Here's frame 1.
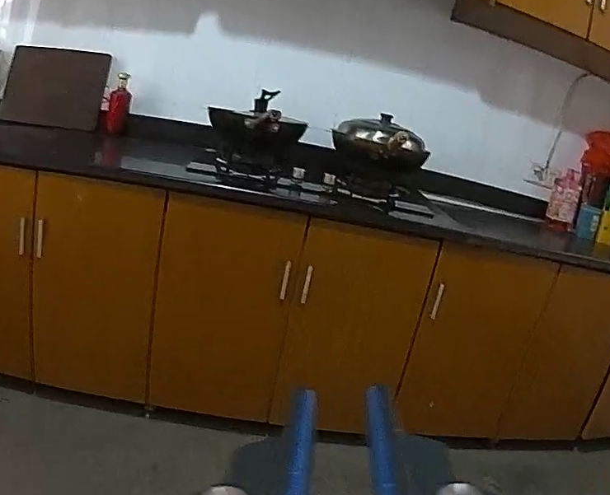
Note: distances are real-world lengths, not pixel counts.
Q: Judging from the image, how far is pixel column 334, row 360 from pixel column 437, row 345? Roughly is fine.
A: around 0.3 meters
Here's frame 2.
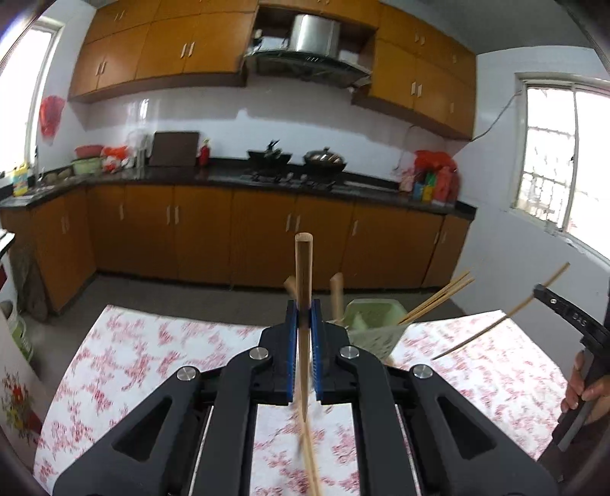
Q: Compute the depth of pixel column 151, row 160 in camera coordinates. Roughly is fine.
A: around 1.5 meters
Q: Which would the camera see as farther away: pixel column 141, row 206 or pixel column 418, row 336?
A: pixel column 141, row 206
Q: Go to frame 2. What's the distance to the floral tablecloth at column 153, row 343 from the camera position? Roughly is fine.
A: around 0.3 meters
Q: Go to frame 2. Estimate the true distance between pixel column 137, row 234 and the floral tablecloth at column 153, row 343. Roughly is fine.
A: around 1.3 meters
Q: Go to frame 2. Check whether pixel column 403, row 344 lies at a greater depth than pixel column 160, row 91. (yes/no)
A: no
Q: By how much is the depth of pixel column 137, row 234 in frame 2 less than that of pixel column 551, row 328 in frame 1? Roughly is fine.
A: 0.2 meters
